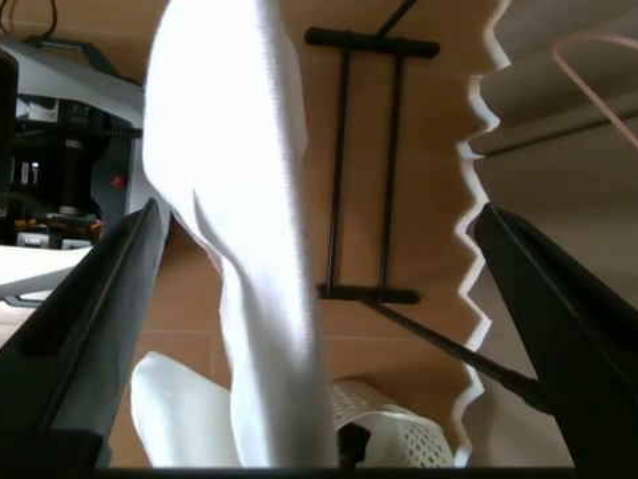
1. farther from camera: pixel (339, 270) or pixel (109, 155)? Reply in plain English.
Looks like pixel (339, 270).
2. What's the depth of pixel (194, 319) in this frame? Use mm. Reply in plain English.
Looks like 1201 mm.
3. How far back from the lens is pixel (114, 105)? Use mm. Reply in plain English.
899 mm.
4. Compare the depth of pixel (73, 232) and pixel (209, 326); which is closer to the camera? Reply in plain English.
Pixel (73, 232).
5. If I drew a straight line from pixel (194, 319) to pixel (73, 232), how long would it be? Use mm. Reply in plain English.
Estimated: 409 mm.
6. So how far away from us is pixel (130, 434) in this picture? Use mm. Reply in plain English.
Pixel (130, 434) sits about 1163 mm away.
